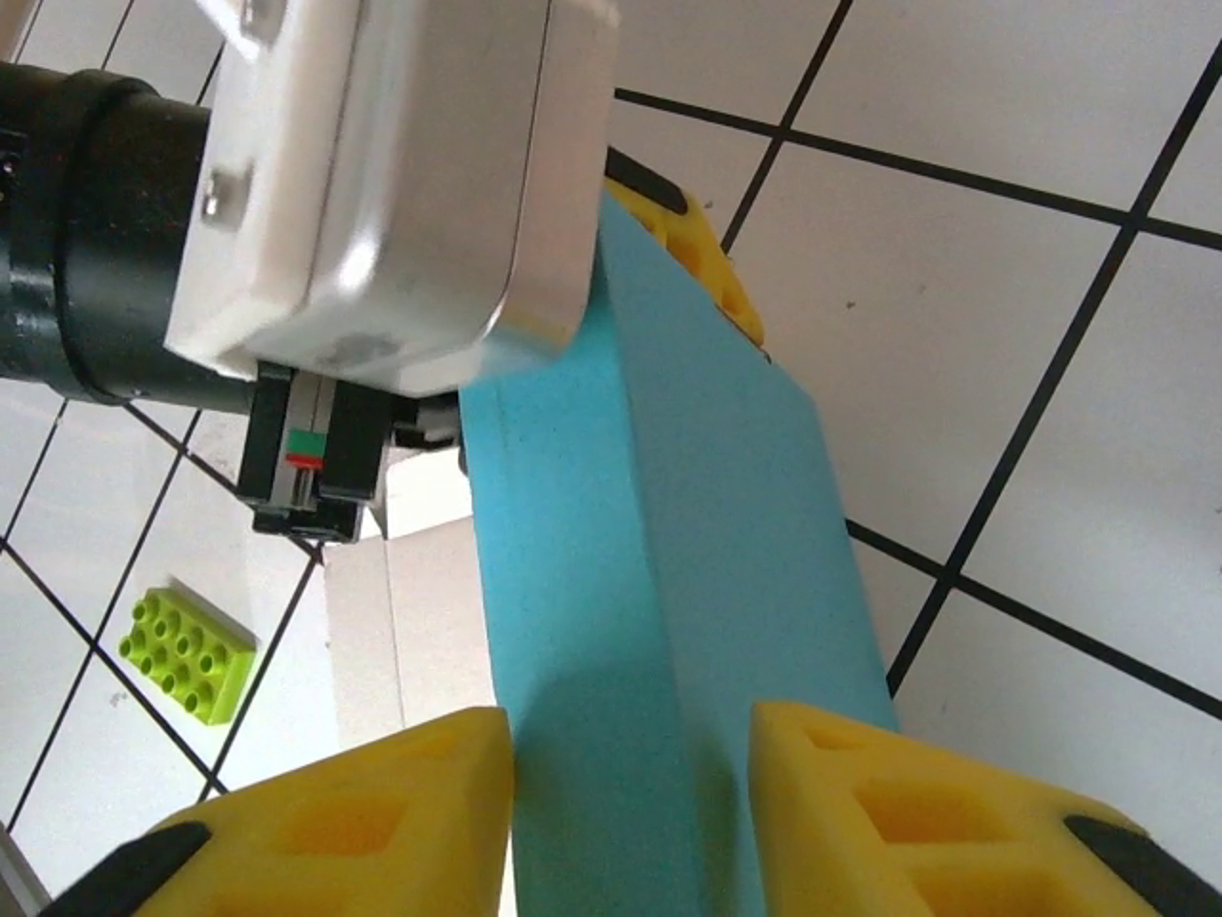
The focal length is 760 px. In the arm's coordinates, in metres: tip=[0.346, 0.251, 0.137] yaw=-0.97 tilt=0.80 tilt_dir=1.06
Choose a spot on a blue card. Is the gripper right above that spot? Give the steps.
Blue card: at (650, 612)
Going straight down, the gripper lands at: (627, 744)
Offset right in the image ≈ 0.007 m
Offset up in the image ≈ 0.016 m
Image right, in the arm's axes = (cos(yaw), sin(yaw)) = (cos(-0.97), sin(-0.97)) = (0.565, -0.825)
Image up, in the arm's axes = (-sin(yaw), cos(yaw)) = (0.825, 0.565)
Move = offset right · image right + offset up · image up = 0.007 · (0.565, -0.825) + 0.016 · (0.825, 0.565) = (0.017, 0.003) m
Target = tip + move = (0.346, 0.251) + (0.017, 0.003) = (0.363, 0.254) m
Length of the move = √(0.017² + 0.003²) = 0.017 m
Lined up (within 0.02 m)? 0.017 < 0.02, so yes
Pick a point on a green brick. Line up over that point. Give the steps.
Green brick: at (193, 656)
Going straight down, the gripper lands at: (627, 744)
Offset right in the image ≈ -0.241 m
Offset up in the image ≈ 0.011 m
Image right, in the arm's axes = (cos(yaw), sin(yaw)) = (cos(-0.97), sin(-0.97)) = (0.565, -0.825)
Image up, in the arm's axes = (-sin(yaw), cos(yaw)) = (0.825, 0.565)
Move = offset right · image right + offset up · image up = -0.241 · (0.565, -0.825) + 0.011 · (0.825, 0.565) = (-0.127, 0.205) m
Target = tip + move = (0.346, 0.251) + (-0.127, 0.205) = (0.219, 0.456) m
Length of the move = √((-0.127)² + 0.205²) = 0.241 m
Lined up before moving (within 0.02 m)? 0.241 ≥ 0.02, so no
